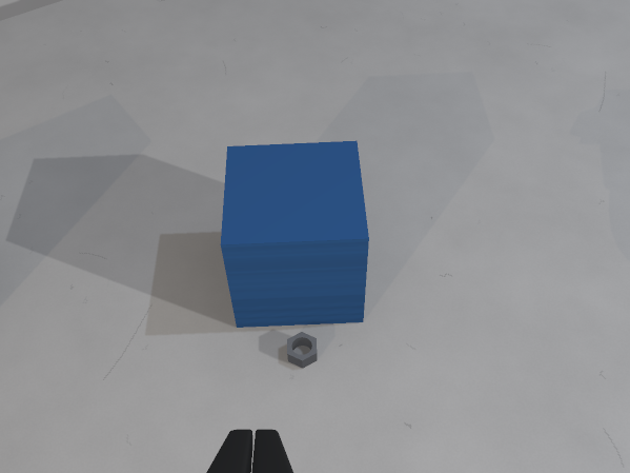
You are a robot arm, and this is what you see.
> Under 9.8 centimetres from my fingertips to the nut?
no
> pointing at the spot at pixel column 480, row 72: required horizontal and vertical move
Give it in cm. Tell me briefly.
Approximately 12.8 centimetres right and 2.9 centimetres up.
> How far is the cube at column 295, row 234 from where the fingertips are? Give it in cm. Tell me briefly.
About 12.2 centimetres.
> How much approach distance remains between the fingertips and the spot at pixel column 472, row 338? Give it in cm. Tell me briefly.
The spot at pixel column 472, row 338 is 13.3 centimetres ahead.
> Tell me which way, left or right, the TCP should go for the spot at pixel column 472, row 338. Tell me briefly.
Right, I think.
